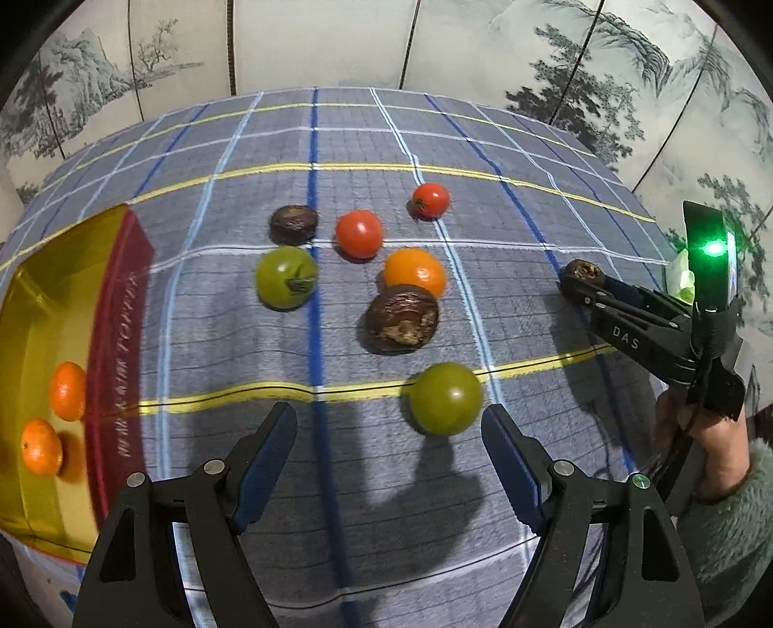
Query: Suppose the wrist-camera picture is spun 180 degrees. Of the smaller brown fruit seen at (293, 223) or the green tomato seen at (445, 399), which ends up closer to the image's bottom?
Result: the smaller brown fruit
Query: Suppose the smaller brown fruit seen at (293, 223) is pushed on its left side, camera view. Does it slide toward the green tomato seen at (445, 399)?
Result: yes
Query: Compared with the smaller brown fruit seen at (293, 223), does the green tomato seen at (445, 399) have more room between it and the photo's top edge?
Result: yes
Query: If the green tomato seen at (445, 399) were nudged slightly to the left from the camera's view, would the green tomato seen at (445, 399) and the smaller brown fruit seen at (293, 223) end up further apart or closer together?
Result: closer together
